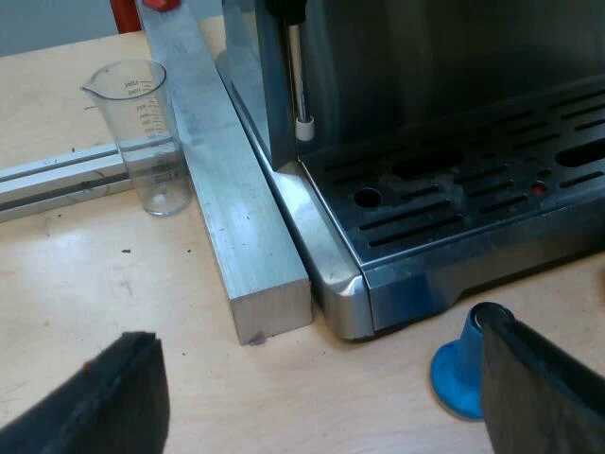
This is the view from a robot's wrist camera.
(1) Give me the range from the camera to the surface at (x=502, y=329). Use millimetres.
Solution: 110 mm
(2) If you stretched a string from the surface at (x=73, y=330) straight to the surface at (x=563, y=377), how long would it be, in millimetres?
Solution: 370 mm
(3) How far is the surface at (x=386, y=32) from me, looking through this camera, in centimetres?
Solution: 37.4 cm
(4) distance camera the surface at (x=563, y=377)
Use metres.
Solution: 0.091 m
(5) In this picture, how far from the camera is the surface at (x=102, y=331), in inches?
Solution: 15.6 in
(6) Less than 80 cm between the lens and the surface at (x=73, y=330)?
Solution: yes
